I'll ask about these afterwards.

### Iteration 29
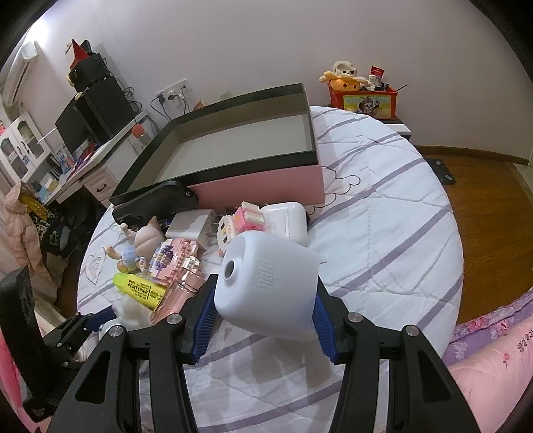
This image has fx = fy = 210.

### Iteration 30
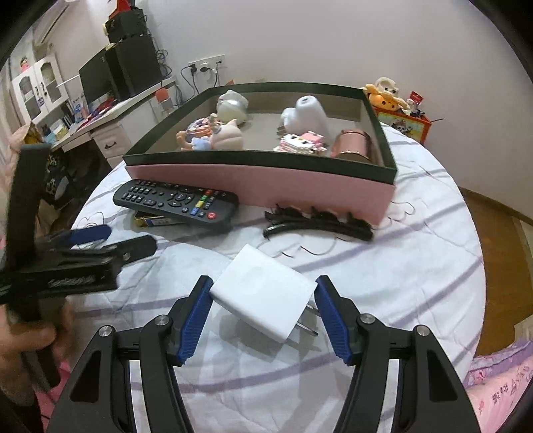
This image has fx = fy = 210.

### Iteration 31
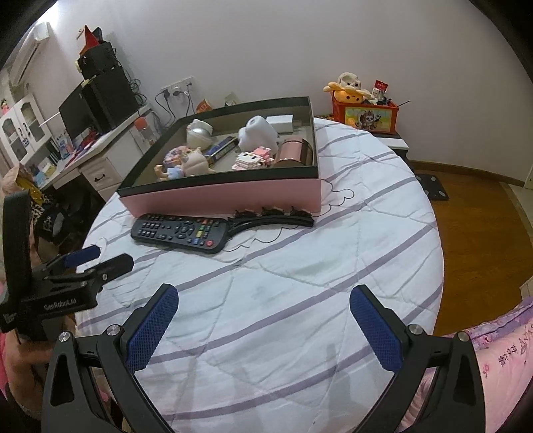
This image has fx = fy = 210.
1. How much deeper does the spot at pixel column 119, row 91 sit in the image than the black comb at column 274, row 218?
56.4 centimeters
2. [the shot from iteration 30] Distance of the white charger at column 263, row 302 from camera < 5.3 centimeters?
nope
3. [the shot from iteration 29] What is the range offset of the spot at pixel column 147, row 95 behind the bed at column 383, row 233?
80.8 centimeters
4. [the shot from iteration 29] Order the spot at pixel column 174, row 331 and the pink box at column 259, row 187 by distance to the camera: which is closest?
the spot at pixel column 174, row 331
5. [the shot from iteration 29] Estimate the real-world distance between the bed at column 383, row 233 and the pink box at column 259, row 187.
11.8 centimeters
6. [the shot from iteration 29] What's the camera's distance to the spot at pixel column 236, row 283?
8.1 centimeters
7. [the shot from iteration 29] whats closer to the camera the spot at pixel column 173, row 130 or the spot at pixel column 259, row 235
the spot at pixel column 259, row 235
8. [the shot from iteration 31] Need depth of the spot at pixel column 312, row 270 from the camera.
17.5 centimeters
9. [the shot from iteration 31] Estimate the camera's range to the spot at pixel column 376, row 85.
78.5 centimeters
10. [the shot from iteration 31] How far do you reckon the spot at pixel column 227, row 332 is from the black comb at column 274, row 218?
12.2 centimeters
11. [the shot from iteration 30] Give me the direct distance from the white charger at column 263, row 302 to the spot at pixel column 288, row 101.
32.4 centimeters
